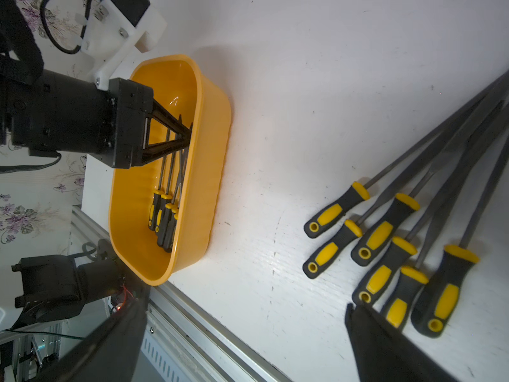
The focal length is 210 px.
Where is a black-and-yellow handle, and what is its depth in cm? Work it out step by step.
Position in the image: (437, 300)
Endpoints: (420, 333), (464, 248)
Apparent size = sqrt((464 - 420)**2 + (333 - 248)**2) = 96 px
Real size ~ 6.1 cm
Distance from the camera = focal length * real size / apparent size = 210 * 6.1 / 96 = 13.3 cm
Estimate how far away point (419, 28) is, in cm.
16.5
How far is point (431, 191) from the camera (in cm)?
15.7
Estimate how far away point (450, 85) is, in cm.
15.3
